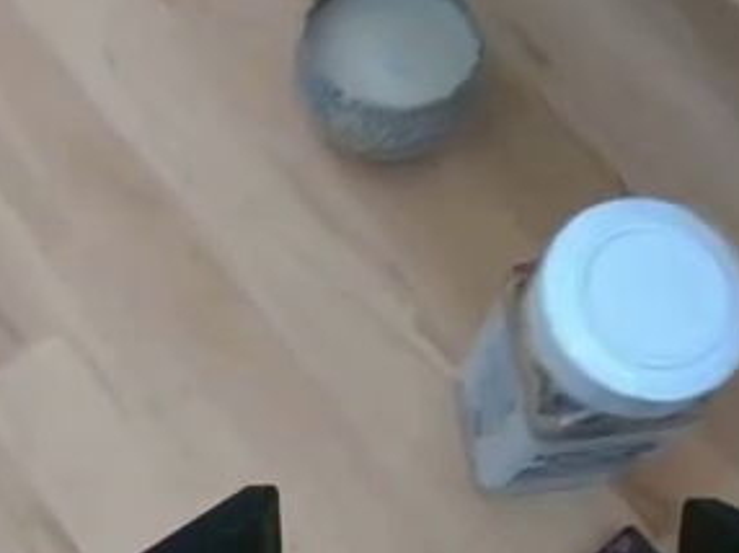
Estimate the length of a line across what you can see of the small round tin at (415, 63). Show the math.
Actual span ≈ 6.1 cm
Edge pixels: (295, 63), (484, 63)
Span in pixels = 484 - 295 = 189 px
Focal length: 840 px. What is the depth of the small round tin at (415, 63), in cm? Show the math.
Distance = focal length × actual span / span in pixels = 840 × 6.1 / 189 = 27.1 cm
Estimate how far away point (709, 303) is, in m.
0.167
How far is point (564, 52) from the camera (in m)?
0.313
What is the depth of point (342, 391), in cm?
26.6
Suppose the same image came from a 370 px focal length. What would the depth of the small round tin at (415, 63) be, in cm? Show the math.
Distance = focal length × actual span / span in pixels = 370 × 6.1 / 189 = 11.9 cm
